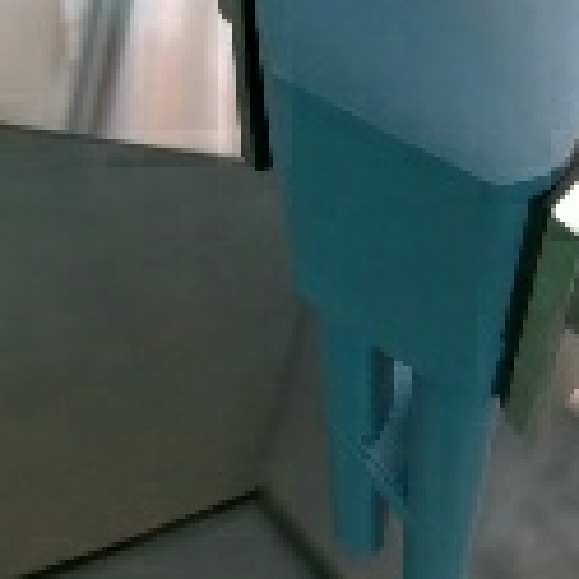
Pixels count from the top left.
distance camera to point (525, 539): 0.512 meters
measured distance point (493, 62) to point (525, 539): 0.446 meters
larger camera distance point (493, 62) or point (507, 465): point (507, 465)
